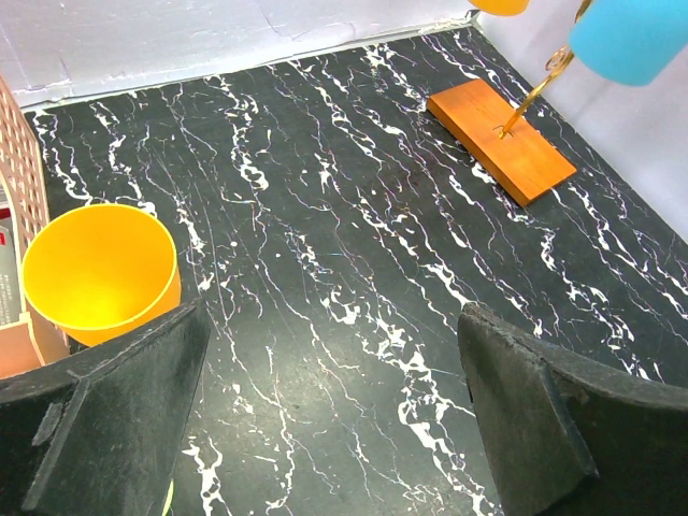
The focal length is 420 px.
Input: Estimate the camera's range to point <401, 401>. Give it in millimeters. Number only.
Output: 413
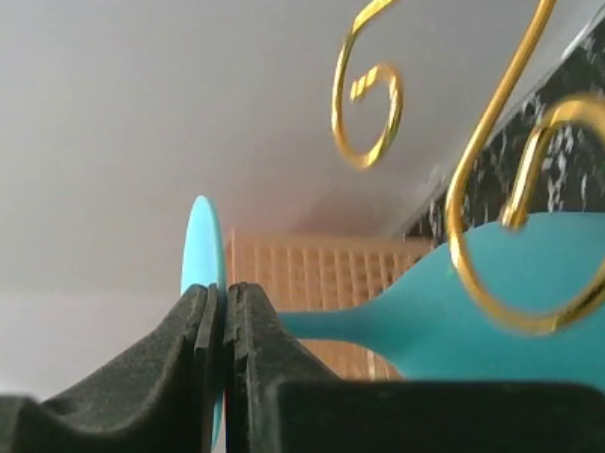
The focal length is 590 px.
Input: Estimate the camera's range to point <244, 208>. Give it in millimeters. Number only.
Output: 843
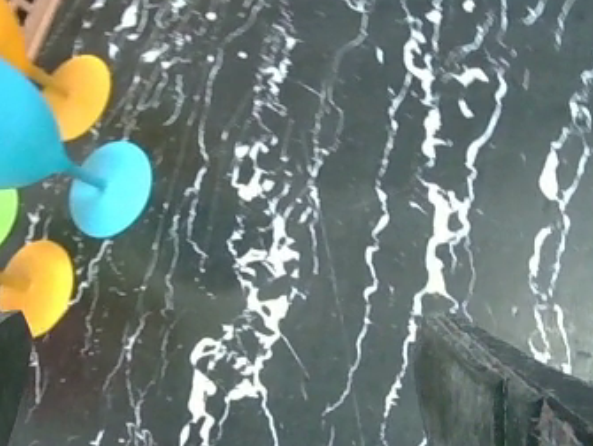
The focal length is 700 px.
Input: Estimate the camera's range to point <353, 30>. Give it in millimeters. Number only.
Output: 458
